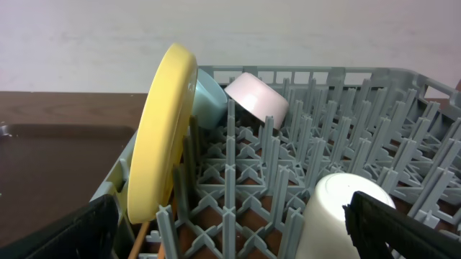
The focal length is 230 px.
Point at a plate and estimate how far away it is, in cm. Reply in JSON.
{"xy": [162, 129], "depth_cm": 16.9}
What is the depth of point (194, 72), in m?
0.219
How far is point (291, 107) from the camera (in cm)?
48.3
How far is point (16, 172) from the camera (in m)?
0.353
